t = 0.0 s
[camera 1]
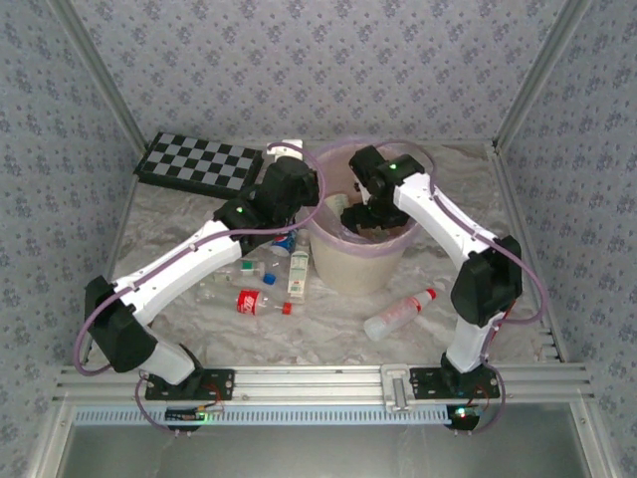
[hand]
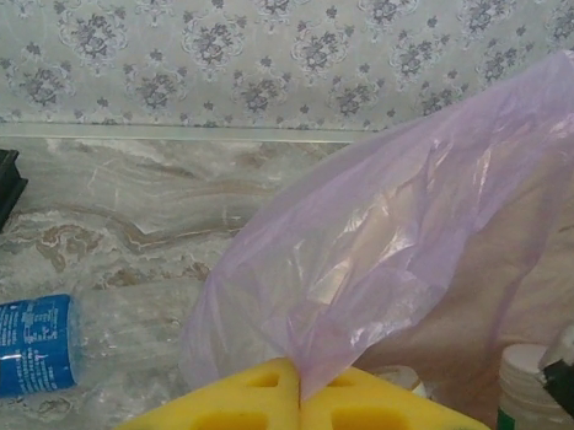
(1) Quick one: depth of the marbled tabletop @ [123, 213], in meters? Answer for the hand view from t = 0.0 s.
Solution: 0.466 metres, roughly.
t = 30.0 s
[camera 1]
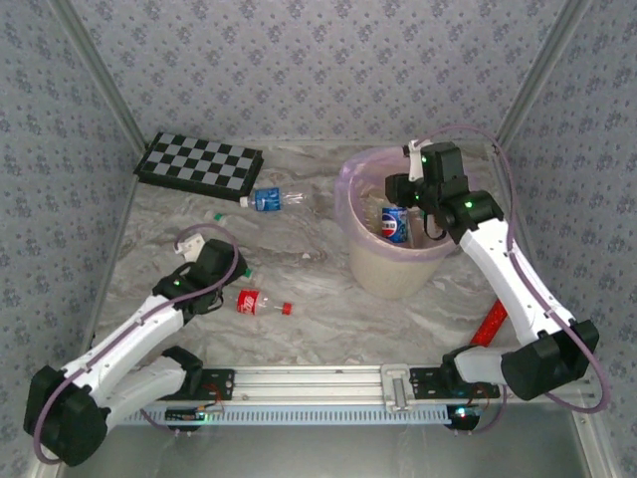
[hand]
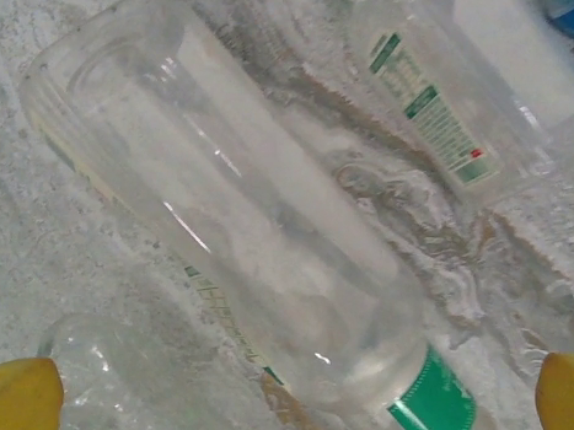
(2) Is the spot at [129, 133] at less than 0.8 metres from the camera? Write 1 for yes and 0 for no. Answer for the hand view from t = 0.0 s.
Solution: 1
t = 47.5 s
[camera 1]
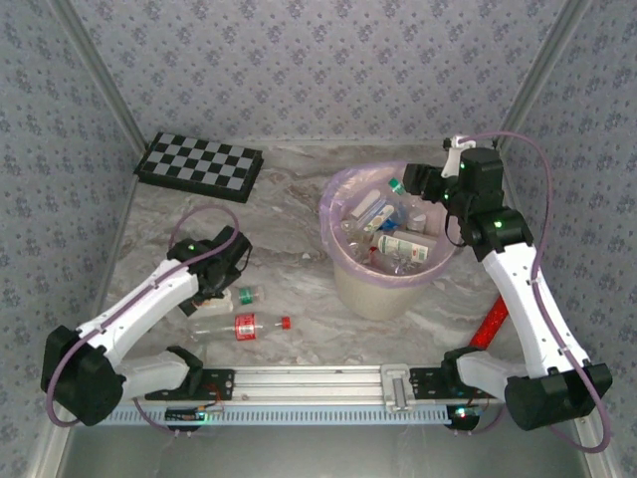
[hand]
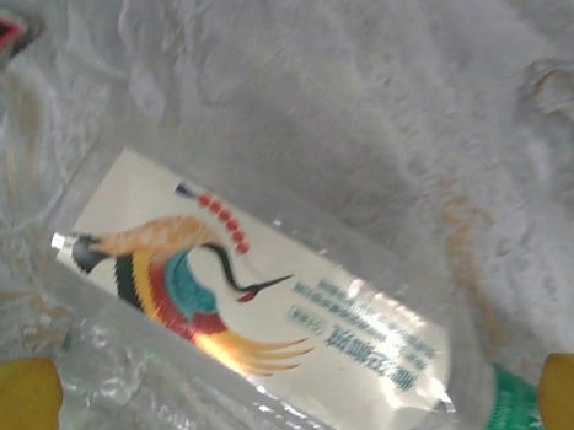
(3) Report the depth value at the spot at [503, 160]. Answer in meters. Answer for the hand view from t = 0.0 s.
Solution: I'd say 0.110 metres.
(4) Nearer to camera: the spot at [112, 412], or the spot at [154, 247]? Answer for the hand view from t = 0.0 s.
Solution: The spot at [112, 412], it seems.
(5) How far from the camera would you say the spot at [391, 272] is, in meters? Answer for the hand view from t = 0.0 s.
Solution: 0.094 metres, roughly.
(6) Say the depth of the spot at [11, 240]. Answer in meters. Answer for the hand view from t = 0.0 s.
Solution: 0.426 metres from the camera.
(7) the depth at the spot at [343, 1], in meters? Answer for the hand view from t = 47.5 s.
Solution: The camera is 0.190 metres from the spot at [343, 1].
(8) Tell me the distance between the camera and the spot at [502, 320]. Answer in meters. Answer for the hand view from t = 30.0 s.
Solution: Close to 0.219 metres.
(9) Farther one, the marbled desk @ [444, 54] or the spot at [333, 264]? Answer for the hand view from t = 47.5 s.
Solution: The marbled desk @ [444, 54] is further.
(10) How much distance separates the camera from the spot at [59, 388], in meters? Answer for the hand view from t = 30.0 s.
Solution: 0.096 metres from the camera.
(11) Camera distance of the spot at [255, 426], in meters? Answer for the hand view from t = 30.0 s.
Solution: 0.187 metres or so.
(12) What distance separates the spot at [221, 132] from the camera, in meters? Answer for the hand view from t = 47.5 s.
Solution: Looks like 0.196 metres.
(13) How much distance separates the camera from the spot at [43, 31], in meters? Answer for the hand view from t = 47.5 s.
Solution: It's 0.198 metres away.
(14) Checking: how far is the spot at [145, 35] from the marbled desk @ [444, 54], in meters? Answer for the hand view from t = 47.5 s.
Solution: The distance is about 0.121 metres.
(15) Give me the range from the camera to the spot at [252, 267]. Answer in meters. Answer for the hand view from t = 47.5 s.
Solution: Depth: 0.140 metres.
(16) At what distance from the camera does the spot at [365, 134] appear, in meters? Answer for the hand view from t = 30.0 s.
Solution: Depth: 0.226 metres.
